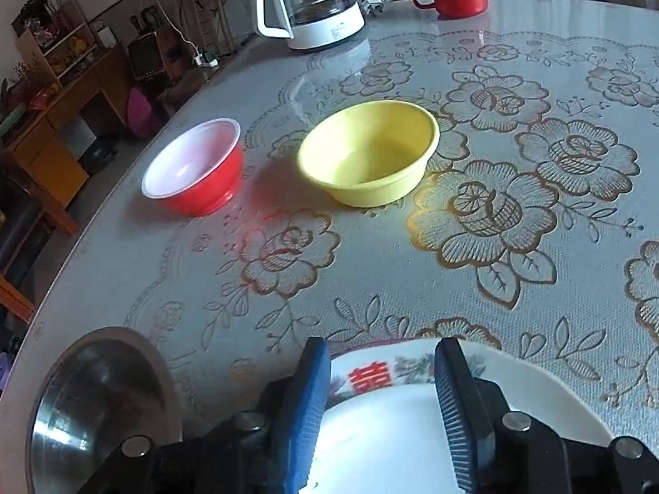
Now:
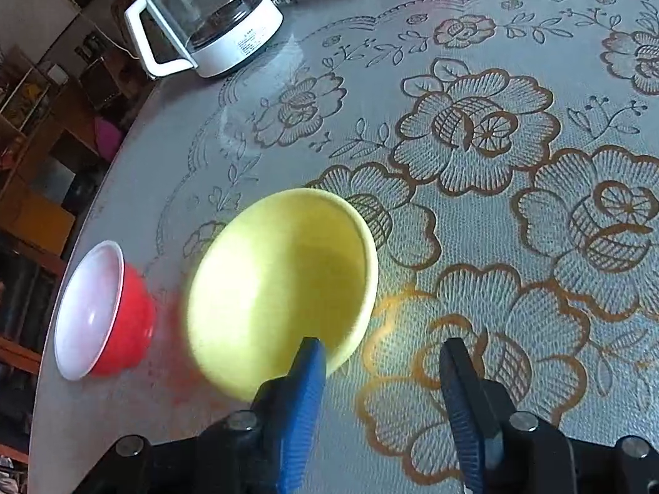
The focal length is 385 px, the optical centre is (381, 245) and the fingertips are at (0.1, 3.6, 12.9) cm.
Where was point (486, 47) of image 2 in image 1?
[511, 64]
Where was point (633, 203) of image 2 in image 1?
[590, 147]
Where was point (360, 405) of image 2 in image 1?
[409, 223]
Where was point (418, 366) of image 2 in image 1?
[451, 204]
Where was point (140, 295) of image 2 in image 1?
[237, 162]
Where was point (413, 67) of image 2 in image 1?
[461, 67]
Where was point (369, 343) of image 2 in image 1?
[419, 192]
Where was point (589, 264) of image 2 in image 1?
[560, 169]
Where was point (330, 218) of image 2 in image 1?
[409, 116]
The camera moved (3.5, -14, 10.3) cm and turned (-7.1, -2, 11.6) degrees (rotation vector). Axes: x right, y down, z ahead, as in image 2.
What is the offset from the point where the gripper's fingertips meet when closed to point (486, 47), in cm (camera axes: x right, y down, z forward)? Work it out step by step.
Match in image 1: (511, 64)
Lens distortion: too large to triangulate
Estimated depth: about 27.6 cm
Right of the camera: about 8.6 cm
Down from the camera: about -16.1 cm
Offset = (right, down, depth) - fingertips = (8.6, -16.1, 27.6) - (0.1, 3.6, 12.9) = (8.5, -19.7, 14.7) cm
Would closing now pinch that exact spot? no
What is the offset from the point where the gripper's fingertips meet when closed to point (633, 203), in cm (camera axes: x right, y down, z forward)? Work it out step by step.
Match in image 1: (590, 147)
Lens distortion: too large to triangulate
Estimated depth: about 17.9 cm
Right of the camera: about 13.9 cm
Down from the camera: about -2.3 cm
Offset = (right, down, depth) - fingertips = (13.9, -2.3, 17.9) - (0.1, 3.6, 12.9) = (13.8, -5.9, 5.0) cm
Would closing now pinch that exact spot? no
